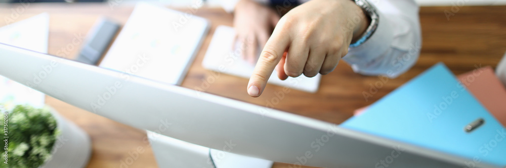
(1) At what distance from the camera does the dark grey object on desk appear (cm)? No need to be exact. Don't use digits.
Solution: Seventy-five centimetres
